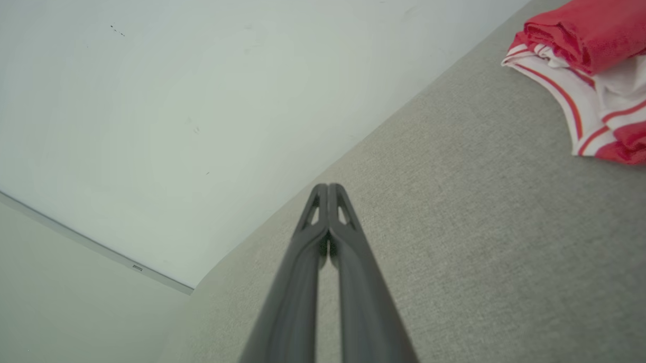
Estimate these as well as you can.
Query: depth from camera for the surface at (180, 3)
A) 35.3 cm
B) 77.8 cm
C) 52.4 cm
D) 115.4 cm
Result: C)
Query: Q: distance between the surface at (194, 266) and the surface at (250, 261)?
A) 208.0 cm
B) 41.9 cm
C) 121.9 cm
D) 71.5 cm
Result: D)
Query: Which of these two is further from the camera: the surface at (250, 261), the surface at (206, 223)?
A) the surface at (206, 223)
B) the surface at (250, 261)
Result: A)
